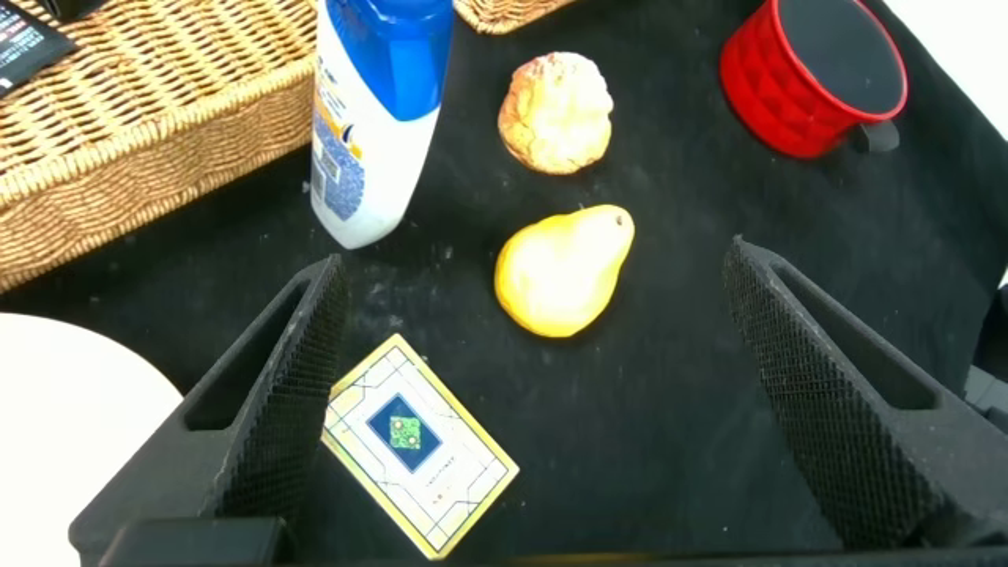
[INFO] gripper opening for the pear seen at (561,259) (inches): 2.5
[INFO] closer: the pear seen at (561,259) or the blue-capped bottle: blue-capped bottle
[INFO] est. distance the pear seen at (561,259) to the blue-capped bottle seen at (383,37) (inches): 5.9
